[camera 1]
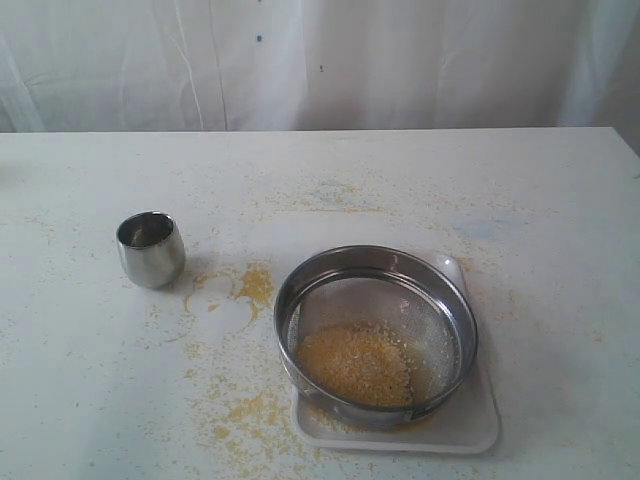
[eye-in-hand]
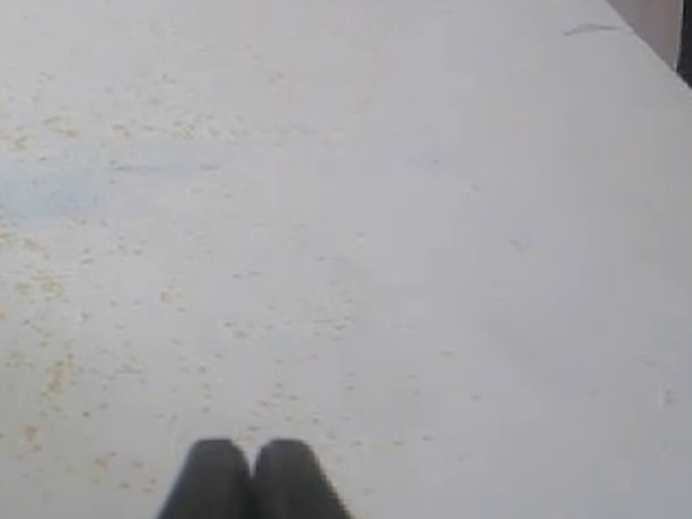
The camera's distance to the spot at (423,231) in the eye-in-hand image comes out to 18.0 inches.
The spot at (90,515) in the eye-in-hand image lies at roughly 12.8 inches from the camera.
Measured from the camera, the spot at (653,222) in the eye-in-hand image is 18.3 inches away.
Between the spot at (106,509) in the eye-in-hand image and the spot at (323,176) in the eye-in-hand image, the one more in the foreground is the spot at (106,509) in the eye-in-hand image.
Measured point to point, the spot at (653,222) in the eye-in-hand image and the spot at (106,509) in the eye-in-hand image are 10.2 inches apart.
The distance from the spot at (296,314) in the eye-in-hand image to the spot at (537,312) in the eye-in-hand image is 3.5 inches.
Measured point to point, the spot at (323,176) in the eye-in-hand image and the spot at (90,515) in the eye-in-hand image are 8.4 inches apart.
